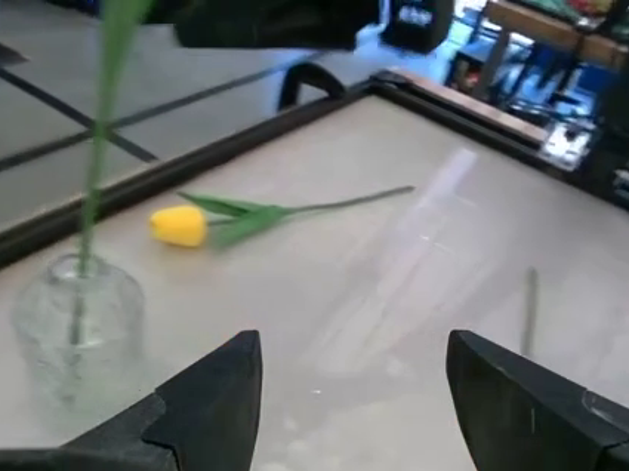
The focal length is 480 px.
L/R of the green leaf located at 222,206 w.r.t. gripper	left
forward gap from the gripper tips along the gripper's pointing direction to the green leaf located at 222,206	346mm
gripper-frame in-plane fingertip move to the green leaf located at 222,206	left: 94mm, down: 41mm
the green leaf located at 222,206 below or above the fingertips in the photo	above
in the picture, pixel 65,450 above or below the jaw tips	below
